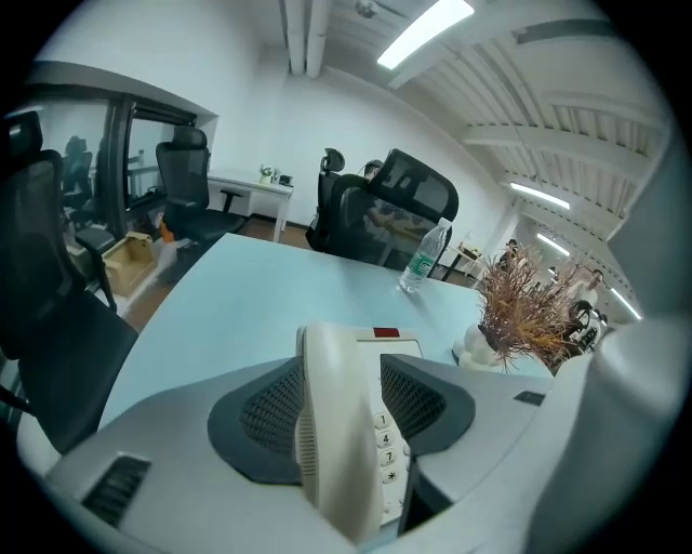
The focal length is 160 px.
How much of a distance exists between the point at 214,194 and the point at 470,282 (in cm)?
501.2

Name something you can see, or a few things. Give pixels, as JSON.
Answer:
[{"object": "handset", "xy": [328, 454]}]

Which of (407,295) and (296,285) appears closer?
(296,285)

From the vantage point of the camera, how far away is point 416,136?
207.3 centimetres

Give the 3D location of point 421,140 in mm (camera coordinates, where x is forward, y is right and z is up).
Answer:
(2108, 1258, 2265)

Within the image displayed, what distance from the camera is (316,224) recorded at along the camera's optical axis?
141.3cm

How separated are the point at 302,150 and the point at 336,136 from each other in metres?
0.534

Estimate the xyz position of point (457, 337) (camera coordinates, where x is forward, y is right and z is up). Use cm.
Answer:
(36.3, 29.3, -15.8)

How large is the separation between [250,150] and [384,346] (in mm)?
2702

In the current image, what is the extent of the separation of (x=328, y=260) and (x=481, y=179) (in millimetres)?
4200

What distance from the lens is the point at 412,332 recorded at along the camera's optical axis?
8.10 inches

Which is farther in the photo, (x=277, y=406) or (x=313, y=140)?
(x=313, y=140)

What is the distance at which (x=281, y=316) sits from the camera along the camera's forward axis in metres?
0.243

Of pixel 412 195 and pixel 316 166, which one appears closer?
pixel 412 195

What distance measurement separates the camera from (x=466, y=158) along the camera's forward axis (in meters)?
2.347

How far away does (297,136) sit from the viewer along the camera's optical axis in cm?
180.0

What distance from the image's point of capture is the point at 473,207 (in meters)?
2.881

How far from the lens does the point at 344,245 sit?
52.5cm
